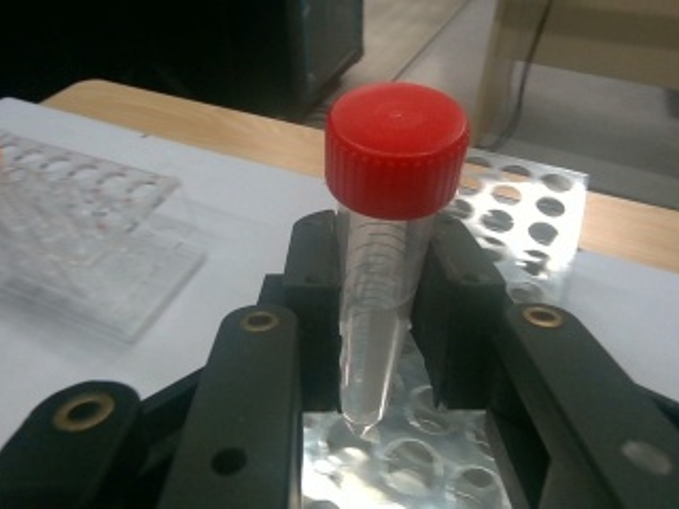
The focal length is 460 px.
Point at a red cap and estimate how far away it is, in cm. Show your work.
Location: (395, 124)
Endpoints: (325, 151), (463, 151)
Apparent size = 463 - 325 = 138 px
True size ~ 1.8 cm
Depth = focal length * true size / apparent size = 460 * 1.8 / 138 = 6.0 cm
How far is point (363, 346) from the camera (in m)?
0.096
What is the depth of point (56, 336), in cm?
29.1
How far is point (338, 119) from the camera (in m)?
0.060
